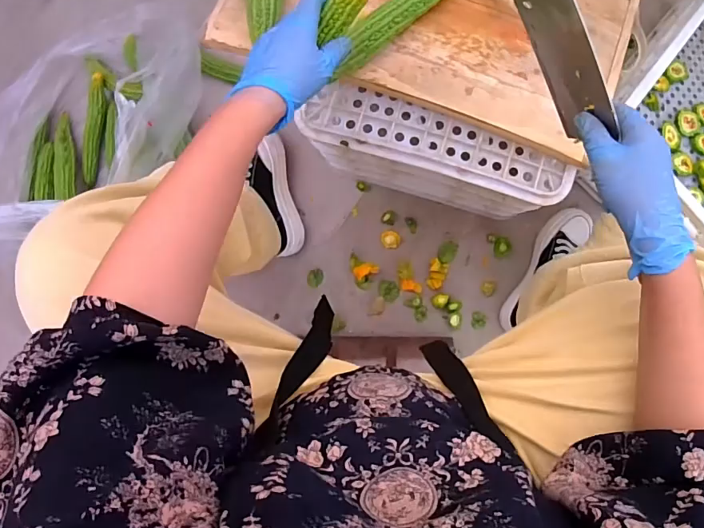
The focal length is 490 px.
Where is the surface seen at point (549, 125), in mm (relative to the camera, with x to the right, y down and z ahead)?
(222, -166, 522)

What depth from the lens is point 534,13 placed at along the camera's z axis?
355mm

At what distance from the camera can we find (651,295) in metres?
0.32

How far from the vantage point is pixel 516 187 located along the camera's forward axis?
565 mm

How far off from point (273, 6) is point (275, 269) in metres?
0.53

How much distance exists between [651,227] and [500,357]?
235 mm

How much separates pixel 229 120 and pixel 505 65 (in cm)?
34.5

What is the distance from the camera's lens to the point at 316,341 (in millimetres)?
526

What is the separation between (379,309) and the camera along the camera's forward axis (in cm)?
91.2

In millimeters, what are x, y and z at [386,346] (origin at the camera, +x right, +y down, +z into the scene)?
(62, 149, 876)

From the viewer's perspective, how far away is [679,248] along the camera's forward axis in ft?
0.95

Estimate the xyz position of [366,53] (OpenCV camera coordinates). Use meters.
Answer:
(0.010, -0.239, 0.520)

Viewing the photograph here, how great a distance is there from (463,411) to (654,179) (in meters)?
0.25

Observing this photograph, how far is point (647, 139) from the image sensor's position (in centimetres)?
30.5

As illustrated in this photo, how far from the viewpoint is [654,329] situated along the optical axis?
314mm

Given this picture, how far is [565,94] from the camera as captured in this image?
37.6cm
